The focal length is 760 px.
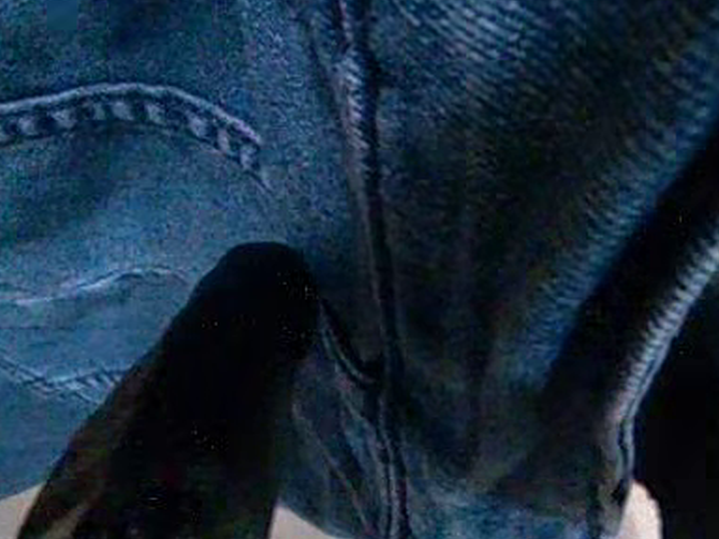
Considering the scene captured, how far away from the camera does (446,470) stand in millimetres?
94

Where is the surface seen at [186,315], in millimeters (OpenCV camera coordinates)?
(-19, 5, 82)

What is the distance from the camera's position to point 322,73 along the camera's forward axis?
6.4 centimetres

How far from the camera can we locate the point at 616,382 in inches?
2.55

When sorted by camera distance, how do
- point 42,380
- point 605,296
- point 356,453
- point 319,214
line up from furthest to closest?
1. point 42,380
2. point 356,453
3. point 319,214
4. point 605,296

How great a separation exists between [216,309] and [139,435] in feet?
0.058

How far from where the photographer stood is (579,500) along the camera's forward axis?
0.084m

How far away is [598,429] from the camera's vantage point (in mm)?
71

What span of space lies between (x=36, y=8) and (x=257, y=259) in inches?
2.56

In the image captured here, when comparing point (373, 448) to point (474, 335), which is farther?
point (373, 448)

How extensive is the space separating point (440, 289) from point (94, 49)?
0.085 m

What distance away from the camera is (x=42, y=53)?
126 millimetres

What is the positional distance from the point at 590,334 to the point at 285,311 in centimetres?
3.6

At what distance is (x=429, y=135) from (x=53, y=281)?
13.9cm

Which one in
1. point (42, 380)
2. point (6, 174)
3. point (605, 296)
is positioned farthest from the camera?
point (42, 380)

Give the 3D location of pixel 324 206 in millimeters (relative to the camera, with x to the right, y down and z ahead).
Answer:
(-4, -7, 80)

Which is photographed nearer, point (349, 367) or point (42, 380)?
point (349, 367)

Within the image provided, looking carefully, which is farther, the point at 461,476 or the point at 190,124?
the point at 190,124

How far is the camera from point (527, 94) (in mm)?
55

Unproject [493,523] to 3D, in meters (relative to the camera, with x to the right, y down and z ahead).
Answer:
(0.018, 0.033, 0.099)

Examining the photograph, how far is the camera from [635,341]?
0.201 ft

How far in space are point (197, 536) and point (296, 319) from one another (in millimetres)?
28

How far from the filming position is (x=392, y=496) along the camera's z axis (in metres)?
0.107
